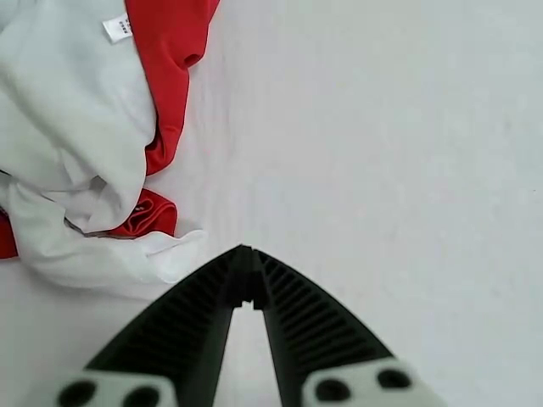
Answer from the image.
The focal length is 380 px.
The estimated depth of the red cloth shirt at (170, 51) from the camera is 232 millimeters.
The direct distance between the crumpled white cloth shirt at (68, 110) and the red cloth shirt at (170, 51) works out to 68 millimeters.
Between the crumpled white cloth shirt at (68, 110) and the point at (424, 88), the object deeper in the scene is the point at (424, 88).
